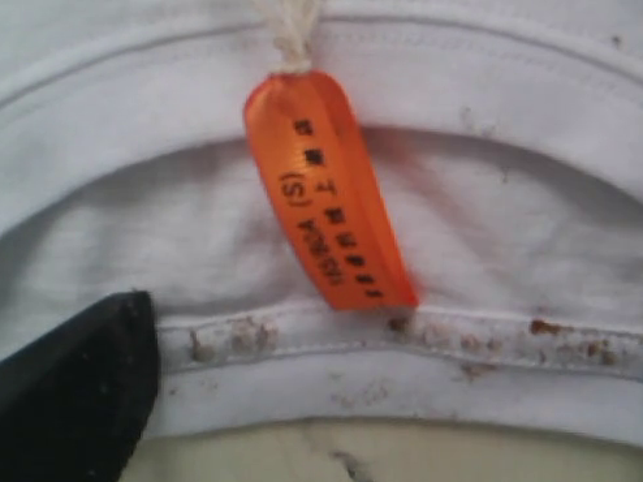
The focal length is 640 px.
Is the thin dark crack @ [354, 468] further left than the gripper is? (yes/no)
yes

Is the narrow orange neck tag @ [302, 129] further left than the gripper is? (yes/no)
yes

